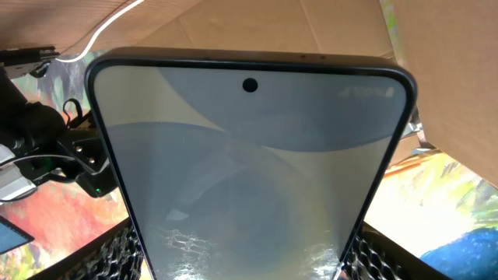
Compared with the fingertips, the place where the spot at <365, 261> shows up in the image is lower.
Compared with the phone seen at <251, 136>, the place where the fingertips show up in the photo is lower.
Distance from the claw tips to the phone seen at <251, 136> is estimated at 0.05 m.
